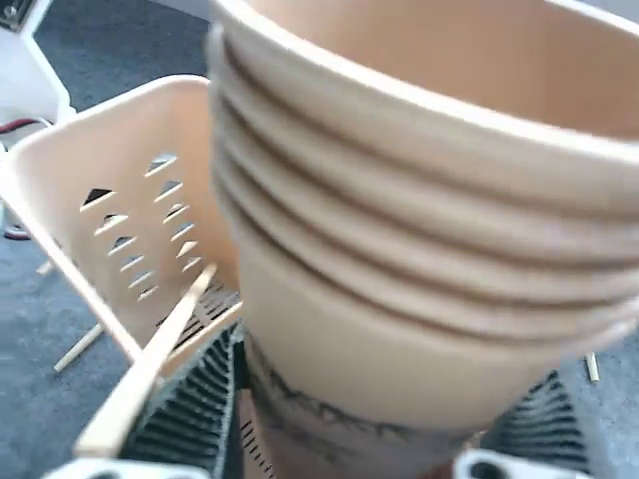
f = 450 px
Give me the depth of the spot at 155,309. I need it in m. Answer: Roughly 0.276 metres from the viewpoint.
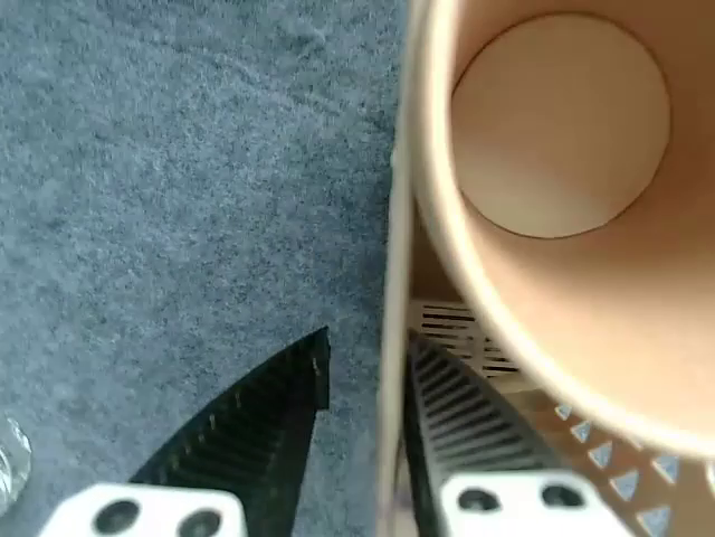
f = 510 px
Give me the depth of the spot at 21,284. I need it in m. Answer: Roughly 0.245 metres from the viewpoint.
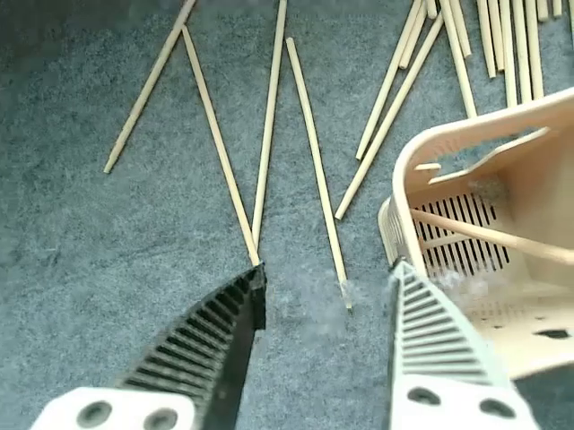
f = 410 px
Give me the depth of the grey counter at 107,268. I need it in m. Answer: Roughly 0.297 metres from the viewpoint.
